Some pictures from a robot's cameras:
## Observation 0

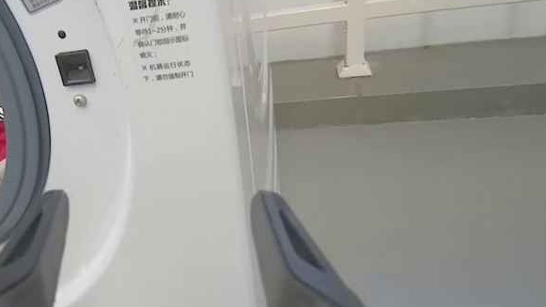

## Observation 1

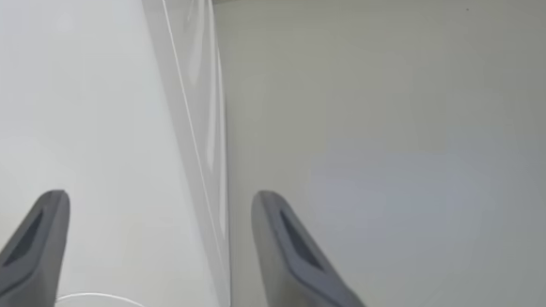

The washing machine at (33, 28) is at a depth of 180 mm.
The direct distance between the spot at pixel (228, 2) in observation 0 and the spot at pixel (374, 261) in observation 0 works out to 559 mm.
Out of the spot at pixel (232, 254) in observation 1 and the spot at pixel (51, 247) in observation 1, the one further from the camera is the spot at pixel (232, 254) in observation 1.
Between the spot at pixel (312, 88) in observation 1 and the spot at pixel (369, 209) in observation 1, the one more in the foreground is the spot at pixel (369, 209) in observation 1.
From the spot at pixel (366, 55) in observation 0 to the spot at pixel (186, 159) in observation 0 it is 913 mm.
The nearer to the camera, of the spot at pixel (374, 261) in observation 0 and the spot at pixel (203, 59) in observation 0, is the spot at pixel (203, 59) in observation 0.
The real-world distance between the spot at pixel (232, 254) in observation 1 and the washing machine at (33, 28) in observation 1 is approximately 381 mm.
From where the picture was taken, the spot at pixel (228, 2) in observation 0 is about 237 mm away.
